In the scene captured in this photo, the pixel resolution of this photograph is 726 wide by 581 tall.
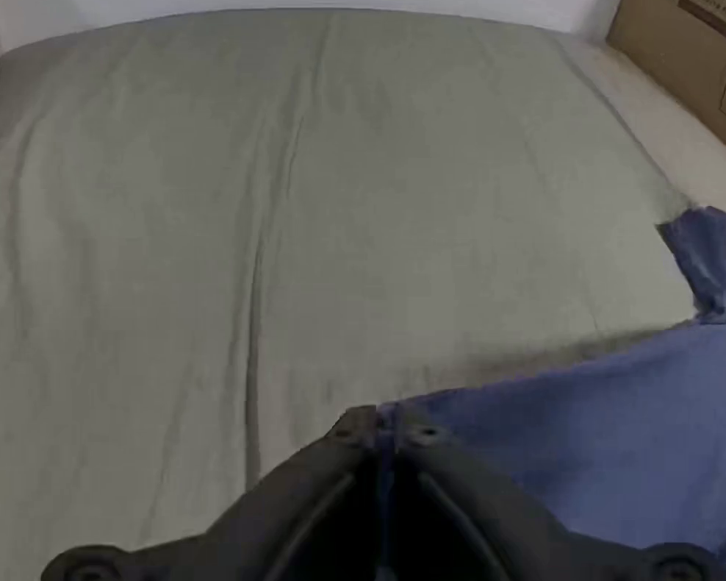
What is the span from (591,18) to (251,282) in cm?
110.5

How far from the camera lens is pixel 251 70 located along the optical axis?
0.512 m

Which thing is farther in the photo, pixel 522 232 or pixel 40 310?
pixel 522 232

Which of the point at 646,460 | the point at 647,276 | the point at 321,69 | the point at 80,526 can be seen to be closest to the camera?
the point at 80,526

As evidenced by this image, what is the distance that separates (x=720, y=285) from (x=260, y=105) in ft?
1.865

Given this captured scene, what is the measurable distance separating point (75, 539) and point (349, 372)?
8.24 inches

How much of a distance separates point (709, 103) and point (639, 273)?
0.675 meters

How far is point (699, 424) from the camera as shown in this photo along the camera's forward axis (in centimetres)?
24.1

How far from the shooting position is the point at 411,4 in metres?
0.752

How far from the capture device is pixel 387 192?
381 millimetres

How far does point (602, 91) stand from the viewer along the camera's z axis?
2.033 ft

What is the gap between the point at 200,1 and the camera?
2.157ft

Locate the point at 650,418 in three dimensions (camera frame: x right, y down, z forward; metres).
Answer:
(0.201, 0.097, 0.245)

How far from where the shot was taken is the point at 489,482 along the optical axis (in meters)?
0.074

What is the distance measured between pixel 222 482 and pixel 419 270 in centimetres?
21.1

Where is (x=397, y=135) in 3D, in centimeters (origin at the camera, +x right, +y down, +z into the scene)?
(3.7, -17.1, 44.0)

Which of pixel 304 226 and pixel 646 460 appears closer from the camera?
pixel 646 460

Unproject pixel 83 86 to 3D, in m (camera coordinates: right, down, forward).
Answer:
(-0.414, -0.281, 0.471)

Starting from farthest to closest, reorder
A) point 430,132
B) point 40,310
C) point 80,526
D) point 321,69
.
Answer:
1. point 321,69
2. point 430,132
3. point 40,310
4. point 80,526

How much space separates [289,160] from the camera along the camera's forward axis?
39.6cm

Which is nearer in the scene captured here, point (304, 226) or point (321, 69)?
point (304, 226)

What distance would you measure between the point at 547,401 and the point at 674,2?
102.3 centimetres

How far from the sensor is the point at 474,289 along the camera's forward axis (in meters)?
0.324
